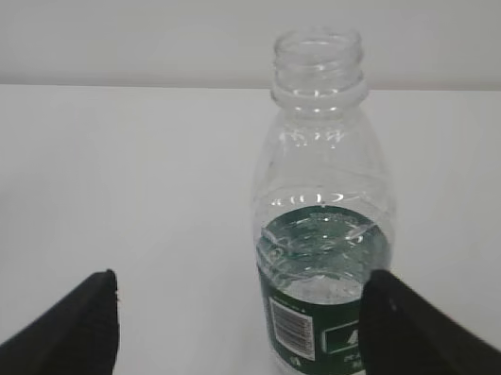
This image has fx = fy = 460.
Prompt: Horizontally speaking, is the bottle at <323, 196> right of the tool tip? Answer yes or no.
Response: Yes.

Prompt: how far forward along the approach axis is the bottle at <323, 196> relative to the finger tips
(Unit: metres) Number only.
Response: 0.058

